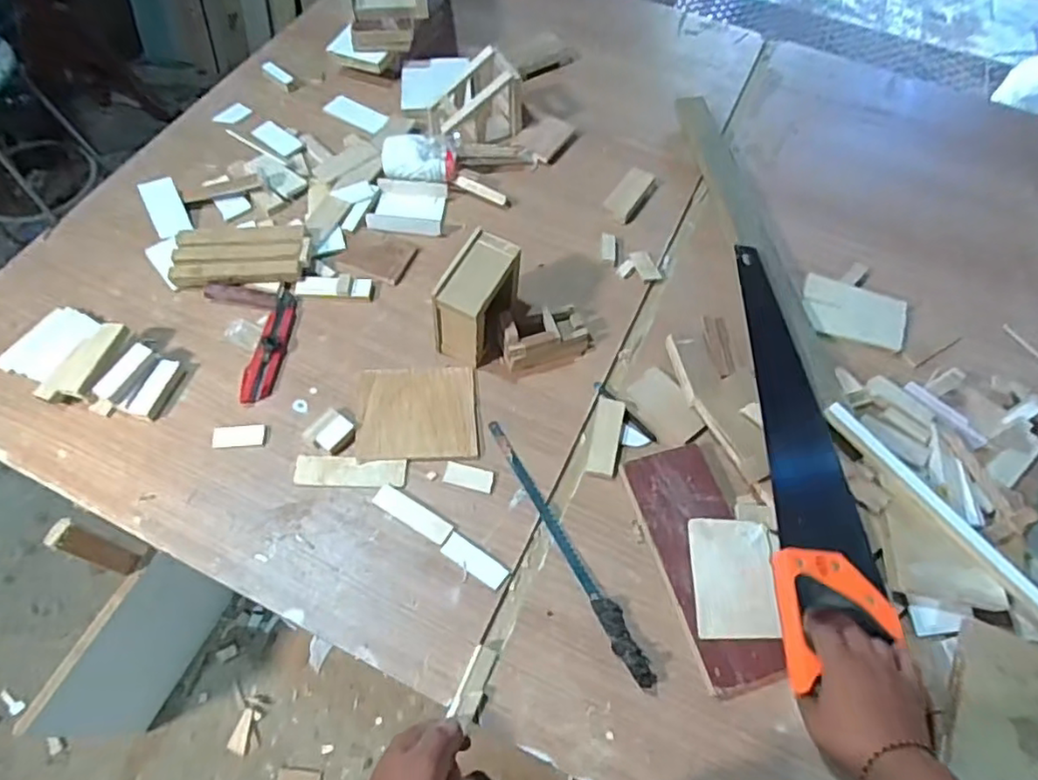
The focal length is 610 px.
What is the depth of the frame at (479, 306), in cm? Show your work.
Opposite edges: (500, 237), (448, 357)
True size ≈ 15.3 cm
Size in pixels = √((500 − 448)² + (357 − 237)²) = 131 px
Depth = focal length × true size ÷ size in pixels = 610 × 15.3 ÷ 131 = 71.2 cm
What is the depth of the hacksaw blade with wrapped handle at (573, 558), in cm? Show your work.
Opposite edges: (495, 421), (647, 689)
True size ≈ 32.3 cm
Size in pixels = √((647 − 495)² + (689 − 421)²) = 308 px
Depth = focal length × true size ÷ size in pixels = 610 × 32.3 ÷ 308 = 64.0 cm
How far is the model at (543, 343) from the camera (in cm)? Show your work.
Opposite edges: (503, 357), (590, 333)
True size ≈ 10.9 cm
Size in pixels = √((590 − 503)² + (357 − 333)²) = 90 px
Depth = focal length × true size ÷ size in pixels = 610 × 10.9 ÷ 90 = 73.9 cm
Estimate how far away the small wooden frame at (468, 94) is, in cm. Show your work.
Opposite edges: (425, 117), (522, 117)
True size ≈ 14.5 cm
Size in pixels = 522 − 425 = 97 px
Depth = focal length × true size ÷ size in pixels = 610 × 14.5 ÷ 97 = 91.2 cm
